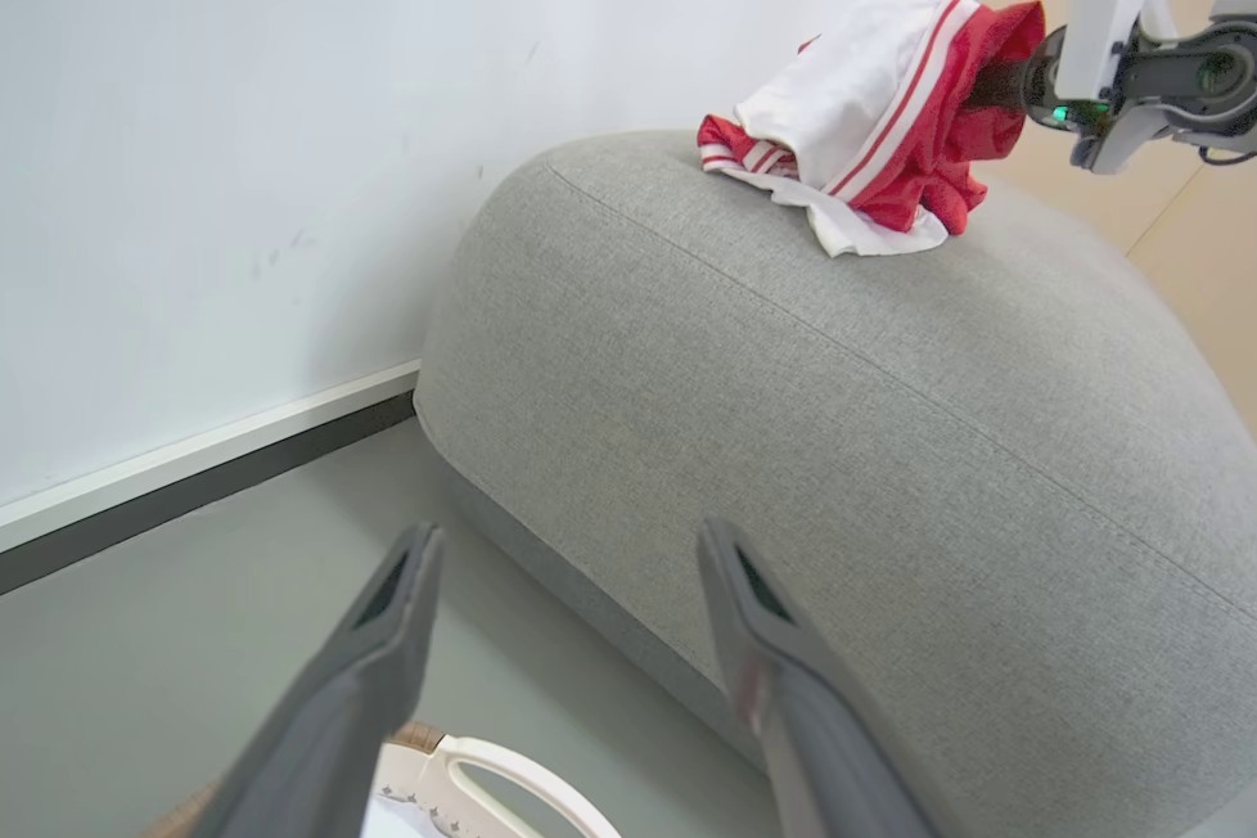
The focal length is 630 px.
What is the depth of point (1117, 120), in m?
0.304
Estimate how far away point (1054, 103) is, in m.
0.314
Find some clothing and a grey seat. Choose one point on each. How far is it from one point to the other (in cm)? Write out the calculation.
Clothing: at (855, 136), depth ≈ 33.7 cm
Grey seat: at (946, 413), depth ≈ 31.1 cm
Difference across the image ≈ 15.8 cm
Depth difference = 33.7 − 31.1 = 2.6 cm
Total distance = √(difference across the image² + depth difference²) = √(15.8² + 2.6²) = 16.0 cm
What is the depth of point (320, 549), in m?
0.530
